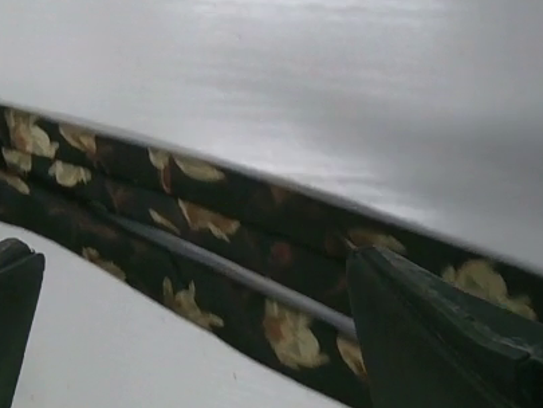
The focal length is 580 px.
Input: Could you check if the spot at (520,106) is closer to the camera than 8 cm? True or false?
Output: False
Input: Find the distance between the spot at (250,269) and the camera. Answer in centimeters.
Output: About 23.0 cm from the camera.
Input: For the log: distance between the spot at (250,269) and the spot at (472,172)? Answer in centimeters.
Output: Straight line: 8.9 cm.
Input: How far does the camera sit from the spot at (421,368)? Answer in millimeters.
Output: Roughly 107 mm.
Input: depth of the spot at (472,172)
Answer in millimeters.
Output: 195 mm.
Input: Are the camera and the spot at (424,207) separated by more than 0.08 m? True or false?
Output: True
